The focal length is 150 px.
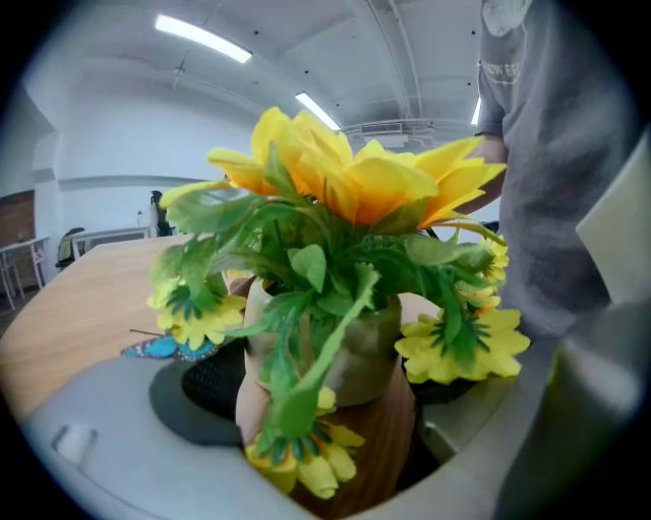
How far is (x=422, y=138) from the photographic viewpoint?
247.4 centimetres

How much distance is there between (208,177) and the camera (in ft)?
7.127

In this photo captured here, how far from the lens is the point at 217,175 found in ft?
7.545

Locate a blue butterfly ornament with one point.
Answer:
(169, 349)

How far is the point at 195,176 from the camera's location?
199.1 centimetres

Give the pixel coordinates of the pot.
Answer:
(371, 355)
